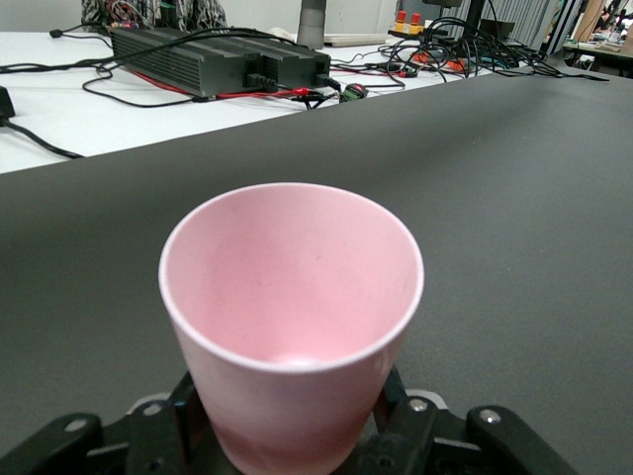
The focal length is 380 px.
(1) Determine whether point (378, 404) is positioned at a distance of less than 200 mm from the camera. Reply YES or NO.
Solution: YES
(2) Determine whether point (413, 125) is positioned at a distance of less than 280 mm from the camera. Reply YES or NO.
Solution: NO
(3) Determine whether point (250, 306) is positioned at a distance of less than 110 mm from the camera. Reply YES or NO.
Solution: NO
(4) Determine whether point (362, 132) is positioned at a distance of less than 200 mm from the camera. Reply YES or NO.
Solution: NO
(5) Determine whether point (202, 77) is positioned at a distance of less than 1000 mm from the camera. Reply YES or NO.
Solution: YES
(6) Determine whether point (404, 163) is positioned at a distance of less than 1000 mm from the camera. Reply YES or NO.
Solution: YES
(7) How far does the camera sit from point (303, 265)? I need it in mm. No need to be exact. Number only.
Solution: 140
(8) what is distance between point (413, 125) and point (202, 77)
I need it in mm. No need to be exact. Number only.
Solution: 301
